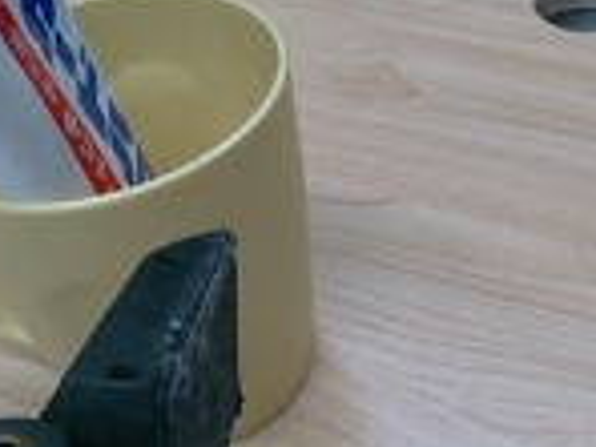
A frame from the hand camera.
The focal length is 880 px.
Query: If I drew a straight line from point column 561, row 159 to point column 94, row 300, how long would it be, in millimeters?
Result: ~187 mm
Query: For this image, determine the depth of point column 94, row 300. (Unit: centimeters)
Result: ~19.7 cm
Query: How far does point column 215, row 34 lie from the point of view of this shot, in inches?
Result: ~9.2 in
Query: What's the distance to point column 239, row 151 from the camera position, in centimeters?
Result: ~18.2 cm
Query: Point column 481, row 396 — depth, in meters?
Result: ~0.244 m
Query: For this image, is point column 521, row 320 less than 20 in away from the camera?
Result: yep
